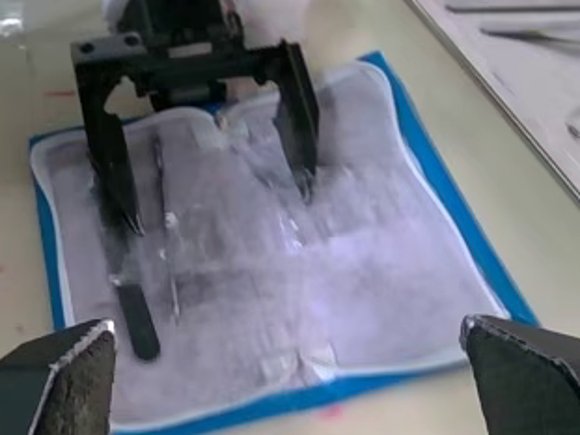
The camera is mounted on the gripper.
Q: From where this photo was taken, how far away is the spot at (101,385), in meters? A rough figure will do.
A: 0.09
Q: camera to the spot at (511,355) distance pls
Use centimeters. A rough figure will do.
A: 9
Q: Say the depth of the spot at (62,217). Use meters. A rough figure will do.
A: 0.31
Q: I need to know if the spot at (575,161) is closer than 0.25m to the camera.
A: Nope.
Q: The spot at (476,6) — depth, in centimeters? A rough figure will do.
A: 43
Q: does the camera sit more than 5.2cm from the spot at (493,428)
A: Yep.
